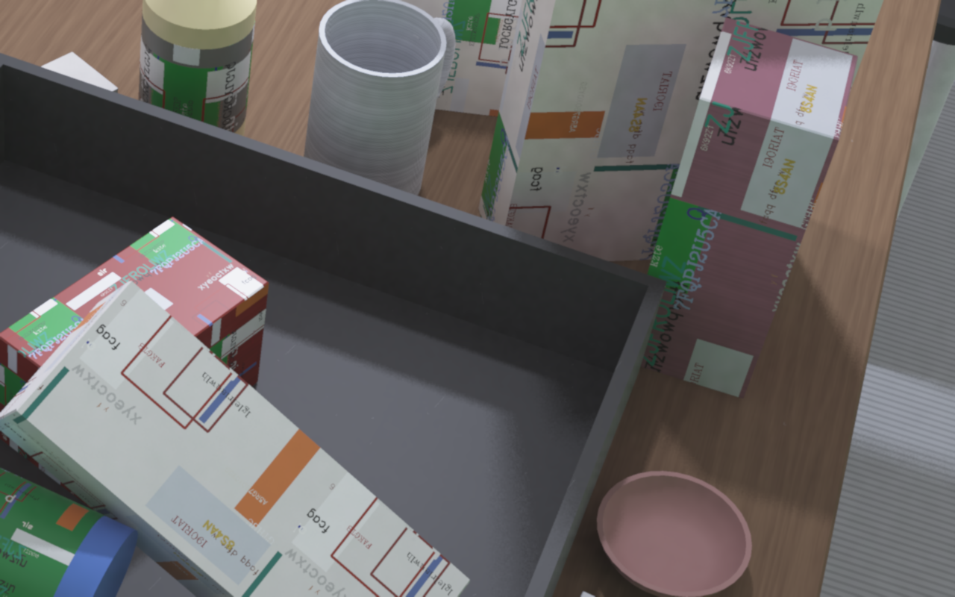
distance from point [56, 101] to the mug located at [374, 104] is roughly 180 millimeters
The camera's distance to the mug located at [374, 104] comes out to 1129 millimeters.
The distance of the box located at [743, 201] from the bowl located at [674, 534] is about 179 millimeters.
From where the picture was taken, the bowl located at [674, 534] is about 1049 millimeters away.
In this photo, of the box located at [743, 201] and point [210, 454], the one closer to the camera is point [210, 454].
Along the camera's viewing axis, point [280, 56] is 1285 millimeters out.
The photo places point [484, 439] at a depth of 1077 millimeters.
